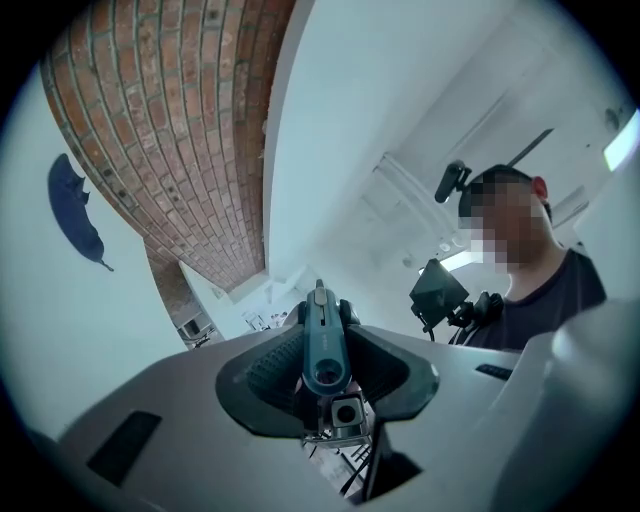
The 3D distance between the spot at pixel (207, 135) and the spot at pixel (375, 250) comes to 9.1 ft.
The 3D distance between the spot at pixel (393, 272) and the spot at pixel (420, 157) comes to 6.5 ft.
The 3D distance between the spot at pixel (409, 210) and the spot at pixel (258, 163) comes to 6.4 ft.
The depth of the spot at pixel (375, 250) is 9.0 ft.
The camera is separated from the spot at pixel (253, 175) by 2.5 ft.
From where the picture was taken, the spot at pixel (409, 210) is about 6.2 ft away.
